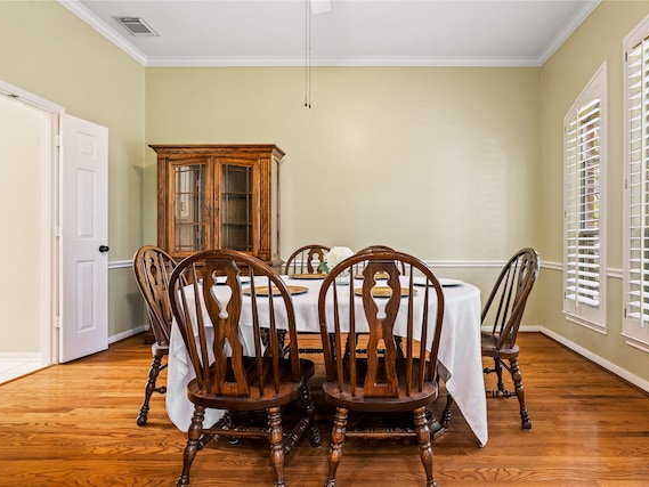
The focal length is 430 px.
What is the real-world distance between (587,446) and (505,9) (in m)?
3.27

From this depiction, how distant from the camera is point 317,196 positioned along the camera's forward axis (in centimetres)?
457

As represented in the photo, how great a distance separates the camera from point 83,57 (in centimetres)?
374

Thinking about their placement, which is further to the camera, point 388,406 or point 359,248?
point 359,248

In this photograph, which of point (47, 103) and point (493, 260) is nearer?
point (47, 103)

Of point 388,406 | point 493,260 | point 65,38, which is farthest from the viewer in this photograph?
point 493,260

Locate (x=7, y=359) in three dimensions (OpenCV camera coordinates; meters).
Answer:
(-2.66, 0.98, 3.70)

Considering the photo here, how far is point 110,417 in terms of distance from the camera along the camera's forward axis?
2.39 metres

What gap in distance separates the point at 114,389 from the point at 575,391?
9.71ft

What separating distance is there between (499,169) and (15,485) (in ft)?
14.6

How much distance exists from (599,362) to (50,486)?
353 centimetres

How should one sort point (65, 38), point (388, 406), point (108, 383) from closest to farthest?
point (388, 406)
point (108, 383)
point (65, 38)

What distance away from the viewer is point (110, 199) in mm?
4157

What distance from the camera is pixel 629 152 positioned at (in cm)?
285

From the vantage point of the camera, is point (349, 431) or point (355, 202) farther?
point (355, 202)

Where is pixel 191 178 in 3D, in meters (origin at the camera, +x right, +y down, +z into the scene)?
(-1.27, -0.62, 4.15)

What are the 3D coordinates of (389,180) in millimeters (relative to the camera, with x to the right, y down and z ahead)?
(688, -661, 4529)

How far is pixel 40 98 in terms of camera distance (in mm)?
3262

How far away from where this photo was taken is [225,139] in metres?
4.61

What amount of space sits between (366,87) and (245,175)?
1.60m

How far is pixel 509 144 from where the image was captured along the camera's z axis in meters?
4.47

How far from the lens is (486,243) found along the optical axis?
14.7 ft

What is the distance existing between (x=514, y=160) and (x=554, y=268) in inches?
47.0
